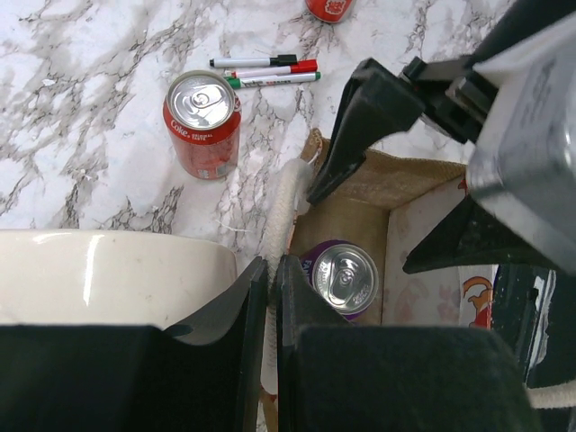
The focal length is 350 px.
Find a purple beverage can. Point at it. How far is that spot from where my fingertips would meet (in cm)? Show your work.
Where the fingertips would meet: pixel (274, 264), depth: about 14.9 cm
Purple beverage can: pixel (340, 270), depth: about 27.2 cm
Ahead = object depth - fingertip depth = 27.2 - 14.9 = 12.3 cm
Right of the fingertips: about 4.5 cm
Down from the fingertips: about 2.0 cm
Straight-line distance = sqrt(ahead^2 + right^2 + down^2) = sqrt(12.3^2 + 4.5^2 + 2.0^2) = 13.2 cm
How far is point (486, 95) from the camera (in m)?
0.119
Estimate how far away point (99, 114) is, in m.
0.382
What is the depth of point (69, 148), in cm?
36.9
